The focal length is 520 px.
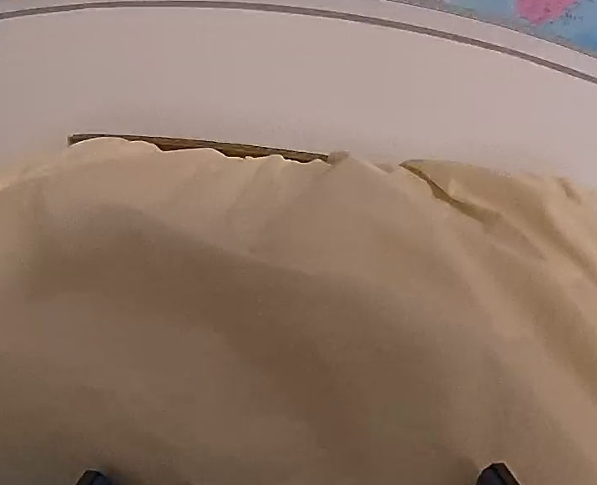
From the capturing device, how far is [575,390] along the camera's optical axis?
0.407 ft

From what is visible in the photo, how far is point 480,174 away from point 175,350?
0.562 feet

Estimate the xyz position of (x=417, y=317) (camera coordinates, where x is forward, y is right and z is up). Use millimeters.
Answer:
(137, 33, -20)

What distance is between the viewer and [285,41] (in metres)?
0.300

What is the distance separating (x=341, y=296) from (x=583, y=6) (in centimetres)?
25.9

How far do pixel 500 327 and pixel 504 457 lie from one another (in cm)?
4.0

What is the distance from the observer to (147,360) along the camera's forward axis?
13.5 cm

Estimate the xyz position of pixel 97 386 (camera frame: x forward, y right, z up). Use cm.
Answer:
(12.9, -5.5, -3.8)

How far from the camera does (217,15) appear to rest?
11.66 inches

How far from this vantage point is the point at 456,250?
0.557 ft

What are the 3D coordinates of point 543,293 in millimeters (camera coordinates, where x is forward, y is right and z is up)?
(151, 78, -14)

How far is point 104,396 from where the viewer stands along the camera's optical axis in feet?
0.416

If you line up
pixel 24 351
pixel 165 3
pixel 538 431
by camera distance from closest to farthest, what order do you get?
1. pixel 538 431
2. pixel 24 351
3. pixel 165 3

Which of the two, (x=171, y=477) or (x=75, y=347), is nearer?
(x=171, y=477)

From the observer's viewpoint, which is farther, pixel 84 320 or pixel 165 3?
pixel 165 3

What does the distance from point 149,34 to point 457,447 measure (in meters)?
0.298

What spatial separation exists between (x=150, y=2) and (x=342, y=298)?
25.2 cm

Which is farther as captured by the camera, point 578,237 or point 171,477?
point 578,237

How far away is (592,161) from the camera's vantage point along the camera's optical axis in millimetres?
305

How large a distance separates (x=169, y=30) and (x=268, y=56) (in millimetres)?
65

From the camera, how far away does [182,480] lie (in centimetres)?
11.4

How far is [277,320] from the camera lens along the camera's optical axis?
0.139m

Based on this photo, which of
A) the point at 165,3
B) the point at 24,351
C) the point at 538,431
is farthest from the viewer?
the point at 165,3
